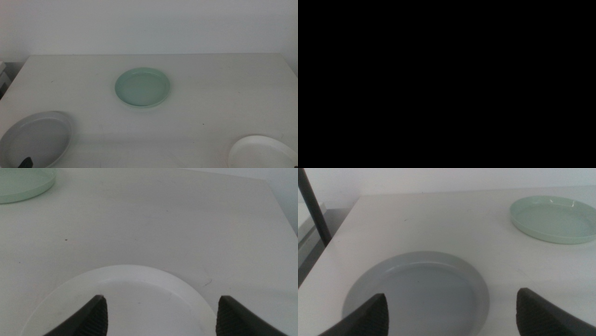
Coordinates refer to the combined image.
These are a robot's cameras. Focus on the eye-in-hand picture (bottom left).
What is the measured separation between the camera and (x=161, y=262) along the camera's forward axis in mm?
314

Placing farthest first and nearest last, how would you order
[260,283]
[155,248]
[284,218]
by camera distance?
[284,218]
[155,248]
[260,283]

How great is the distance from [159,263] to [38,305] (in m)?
0.15

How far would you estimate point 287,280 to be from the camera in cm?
30.6

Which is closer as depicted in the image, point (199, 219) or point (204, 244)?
point (204, 244)

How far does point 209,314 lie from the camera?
23.6 centimetres

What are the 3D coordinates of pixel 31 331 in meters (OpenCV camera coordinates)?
(-0.107, 0.072, 0.211)

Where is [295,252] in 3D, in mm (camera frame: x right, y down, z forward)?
(230, 0, 358)

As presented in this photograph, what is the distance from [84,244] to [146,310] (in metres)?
0.14

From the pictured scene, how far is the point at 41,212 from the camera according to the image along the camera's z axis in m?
0.39

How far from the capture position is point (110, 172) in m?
0.53

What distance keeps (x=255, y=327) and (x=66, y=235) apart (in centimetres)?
31.1

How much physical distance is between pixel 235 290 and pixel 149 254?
0.12 meters

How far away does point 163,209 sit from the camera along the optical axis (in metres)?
0.43

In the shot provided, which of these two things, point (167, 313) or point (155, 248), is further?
point (155, 248)

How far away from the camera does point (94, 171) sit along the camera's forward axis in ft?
1.74

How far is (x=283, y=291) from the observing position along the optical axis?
29.0cm

